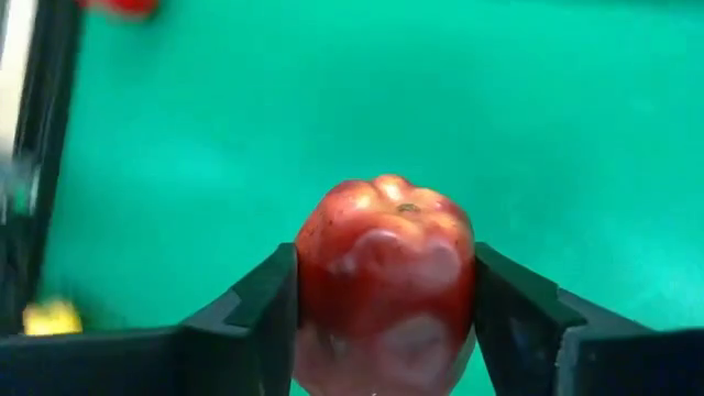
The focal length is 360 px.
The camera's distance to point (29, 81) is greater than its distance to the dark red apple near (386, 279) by 38.6 cm.
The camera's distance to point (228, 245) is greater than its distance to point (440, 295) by 27.3 cm.
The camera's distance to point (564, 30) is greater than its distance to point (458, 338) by 15.0 cm.
